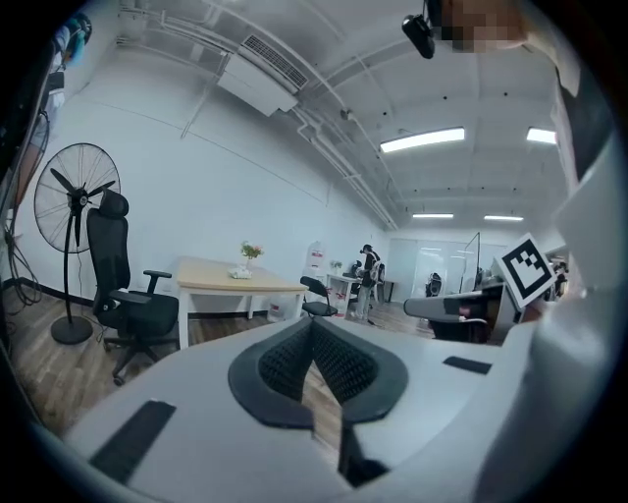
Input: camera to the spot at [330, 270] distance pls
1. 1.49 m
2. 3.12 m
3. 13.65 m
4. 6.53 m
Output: 2. 3.12 m
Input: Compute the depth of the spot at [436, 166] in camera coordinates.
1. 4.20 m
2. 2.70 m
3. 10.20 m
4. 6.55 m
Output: 2. 2.70 m
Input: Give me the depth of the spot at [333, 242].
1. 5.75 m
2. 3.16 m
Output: 2. 3.16 m
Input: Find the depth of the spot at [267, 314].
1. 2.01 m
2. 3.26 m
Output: 1. 2.01 m
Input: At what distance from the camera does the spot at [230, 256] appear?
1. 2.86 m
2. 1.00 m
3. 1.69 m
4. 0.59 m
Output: 3. 1.69 m
